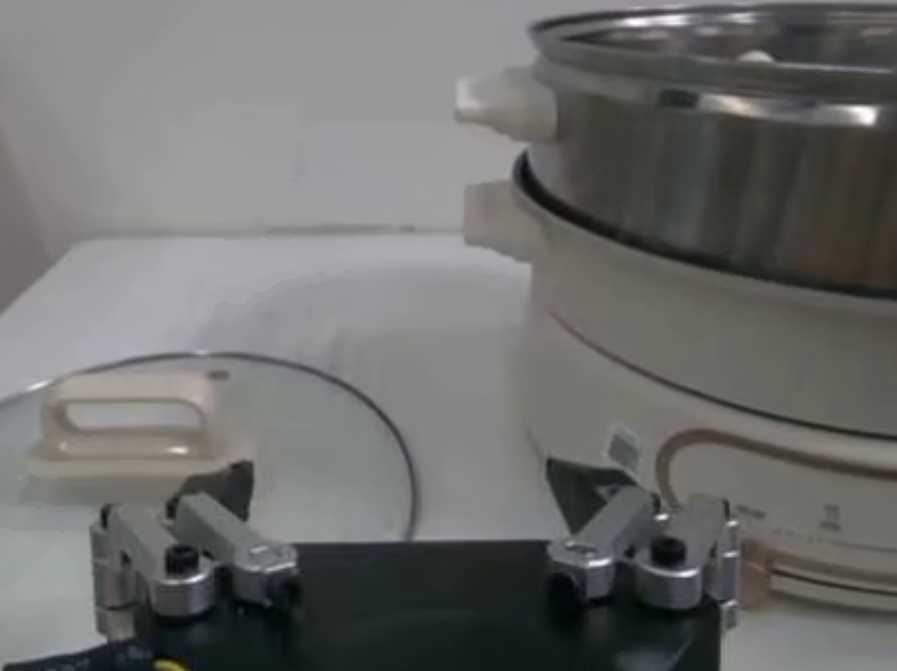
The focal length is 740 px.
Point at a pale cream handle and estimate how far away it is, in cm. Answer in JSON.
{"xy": [112, 386], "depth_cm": 37.6}
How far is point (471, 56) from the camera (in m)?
0.682
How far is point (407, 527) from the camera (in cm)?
37.6
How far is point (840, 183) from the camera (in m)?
0.241
